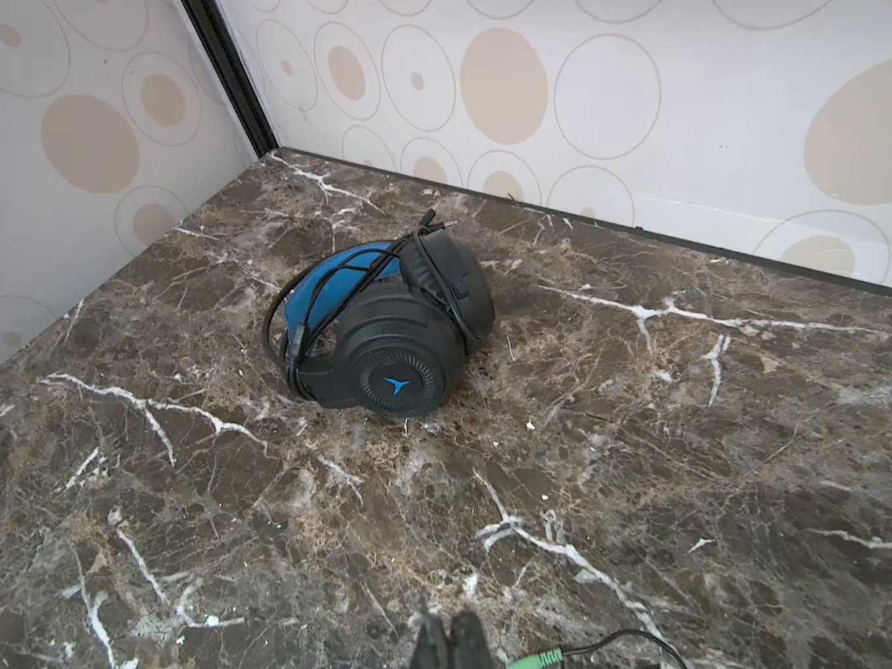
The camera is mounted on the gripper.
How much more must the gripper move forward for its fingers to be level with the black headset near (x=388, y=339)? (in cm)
23
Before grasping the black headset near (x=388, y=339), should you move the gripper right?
no
